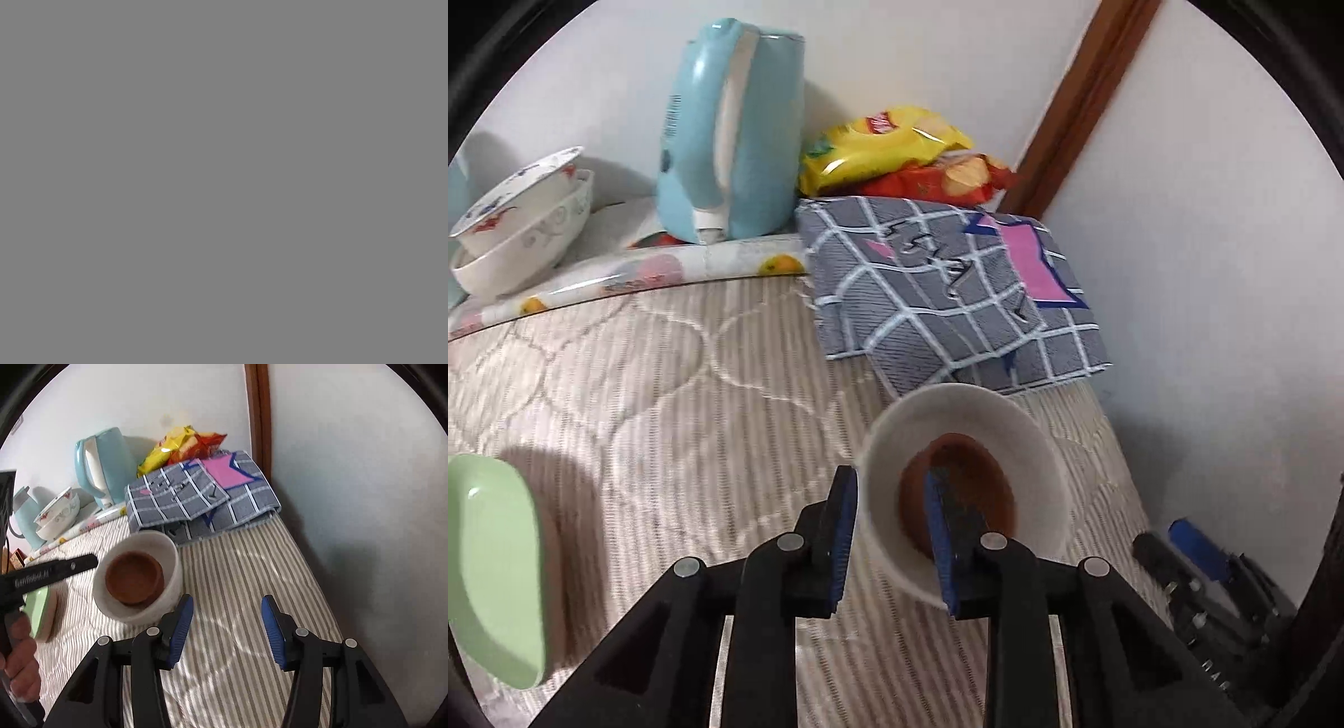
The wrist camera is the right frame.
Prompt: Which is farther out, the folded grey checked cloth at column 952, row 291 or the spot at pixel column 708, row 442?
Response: Farther: the folded grey checked cloth at column 952, row 291

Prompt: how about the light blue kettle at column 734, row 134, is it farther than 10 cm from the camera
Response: Yes.

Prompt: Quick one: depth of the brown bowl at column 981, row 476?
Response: 18.9 cm or so.

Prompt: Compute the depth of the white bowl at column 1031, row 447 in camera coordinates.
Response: Around 19.1 cm.

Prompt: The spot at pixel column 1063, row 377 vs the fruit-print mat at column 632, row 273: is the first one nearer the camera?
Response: No.

